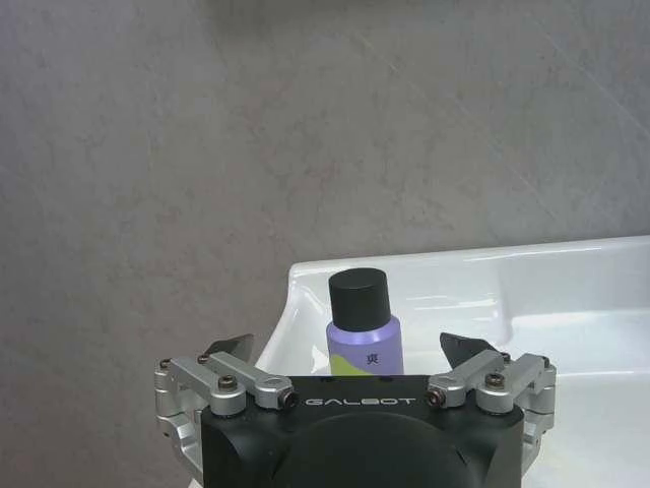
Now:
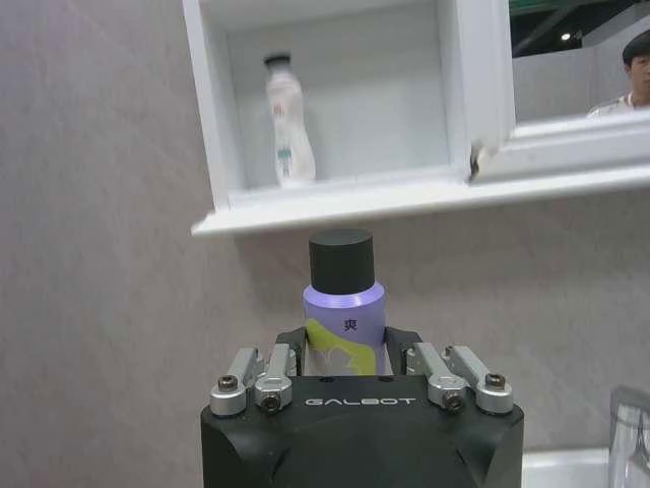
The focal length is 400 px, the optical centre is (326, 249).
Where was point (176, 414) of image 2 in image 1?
[113, 194]
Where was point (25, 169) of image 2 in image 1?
out of view
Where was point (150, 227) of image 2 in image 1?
out of view
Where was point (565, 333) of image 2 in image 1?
out of view
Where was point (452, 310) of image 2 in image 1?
[493, 16]
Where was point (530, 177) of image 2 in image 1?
out of view
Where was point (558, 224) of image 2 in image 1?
out of view
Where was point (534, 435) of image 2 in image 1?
[599, 215]
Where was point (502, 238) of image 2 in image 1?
out of view
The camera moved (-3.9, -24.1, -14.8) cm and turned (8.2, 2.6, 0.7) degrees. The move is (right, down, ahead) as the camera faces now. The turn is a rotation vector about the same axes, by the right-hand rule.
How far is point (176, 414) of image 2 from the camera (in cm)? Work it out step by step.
In image 1: (113, 194)
Lens distortion: small
Corrected for the turn = (113, 194) rotated by (-8.2, -2.6, -0.7) degrees = (91, 254)
Parallax in y = 254 - 414 = -160 px
Pixels from centre = 254 - 249 = 5 px
Depth = (focal length * move down - pixels from centre * move ahead) / parallax = (400 * (-24.1) - 5 * (-14.8)) / (-160) = (-9640 - (-74)) / (-160) = -9566 / (-160) = 59.8 cm
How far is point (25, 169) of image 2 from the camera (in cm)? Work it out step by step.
In image 1: out of view, so can't triangulate
Depth ~ 55.3 cm
